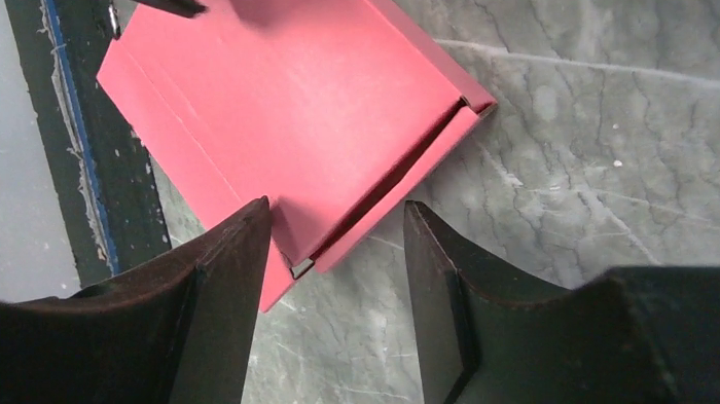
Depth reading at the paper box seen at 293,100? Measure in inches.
5.7 inches.

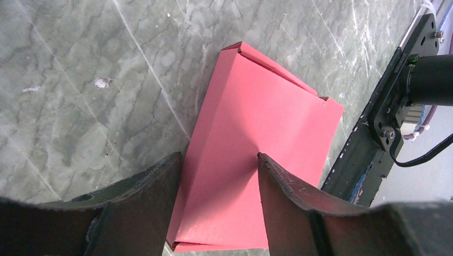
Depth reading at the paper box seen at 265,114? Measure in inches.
6.0 inches.

